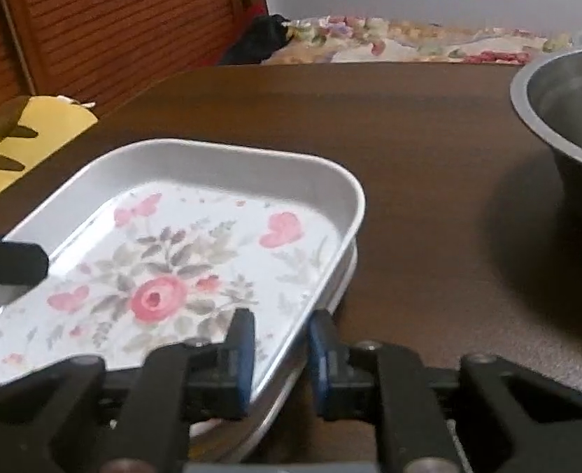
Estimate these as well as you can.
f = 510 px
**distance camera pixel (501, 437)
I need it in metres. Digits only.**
0.068

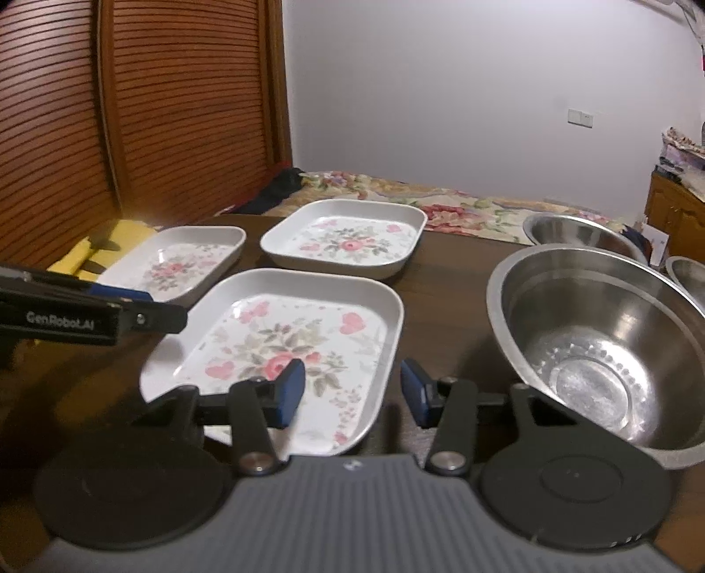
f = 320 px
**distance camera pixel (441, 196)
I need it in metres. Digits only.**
1.289

